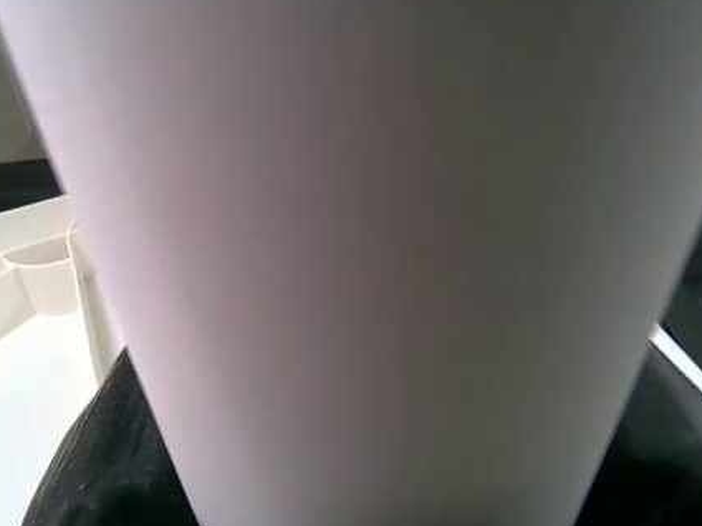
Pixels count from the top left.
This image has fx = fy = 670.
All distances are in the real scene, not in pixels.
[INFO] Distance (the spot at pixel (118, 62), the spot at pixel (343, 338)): 1.0 inches
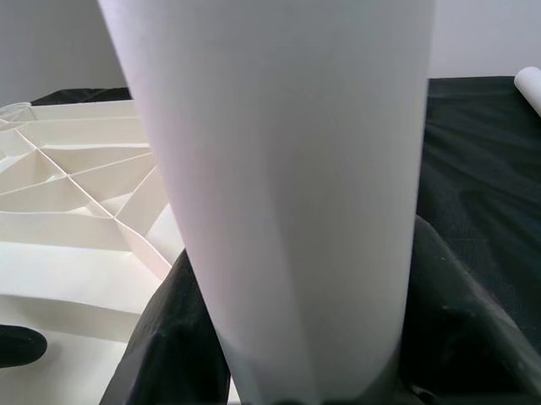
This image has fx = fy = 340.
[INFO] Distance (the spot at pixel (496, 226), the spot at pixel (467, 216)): 0.9 inches
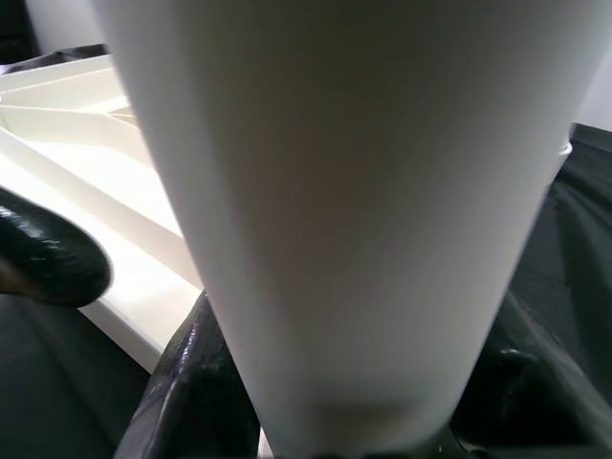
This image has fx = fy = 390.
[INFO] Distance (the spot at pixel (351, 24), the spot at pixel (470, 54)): 0.5 inches
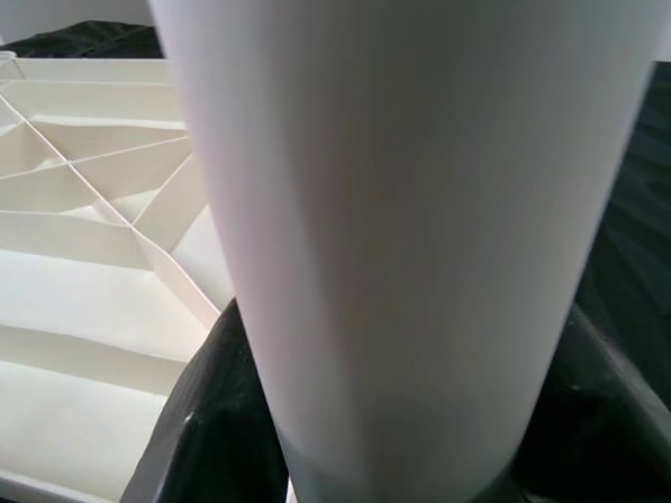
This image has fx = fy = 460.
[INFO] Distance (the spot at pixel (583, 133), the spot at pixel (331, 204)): 1.1 inches
